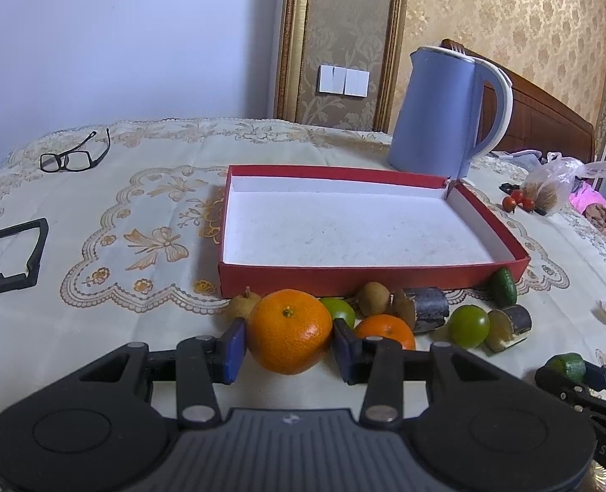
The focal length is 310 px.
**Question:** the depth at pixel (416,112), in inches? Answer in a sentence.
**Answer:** Pixel (416,112) lies at roughly 18.3 in from the camera.

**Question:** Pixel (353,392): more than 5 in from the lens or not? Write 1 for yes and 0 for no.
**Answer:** 1

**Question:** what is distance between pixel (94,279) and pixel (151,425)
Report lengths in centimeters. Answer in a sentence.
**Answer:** Measured in 3D, the distance from pixel (94,279) to pixel (151,425) is 22.9 cm.

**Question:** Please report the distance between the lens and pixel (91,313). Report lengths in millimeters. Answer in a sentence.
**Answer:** The camera sees pixel (91,313) at a depth of 196 mm.

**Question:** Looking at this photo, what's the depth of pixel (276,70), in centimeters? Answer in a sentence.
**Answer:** The z-distance from the camera to pixel (276,70) is 83.9 cm.

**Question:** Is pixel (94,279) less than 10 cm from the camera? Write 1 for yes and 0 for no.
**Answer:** 0

